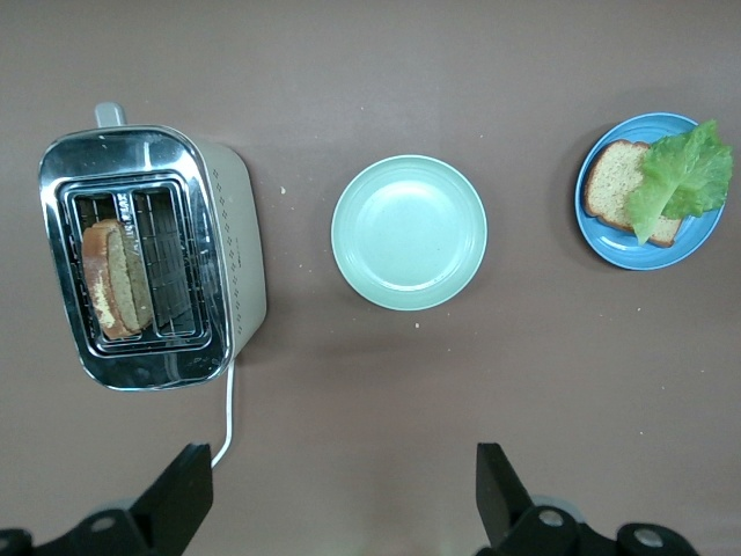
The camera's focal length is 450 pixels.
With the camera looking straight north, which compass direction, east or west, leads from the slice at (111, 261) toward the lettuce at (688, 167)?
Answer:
east
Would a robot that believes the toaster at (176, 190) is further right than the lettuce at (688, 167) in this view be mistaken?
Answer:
yes
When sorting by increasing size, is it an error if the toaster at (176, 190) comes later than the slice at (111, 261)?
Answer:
no
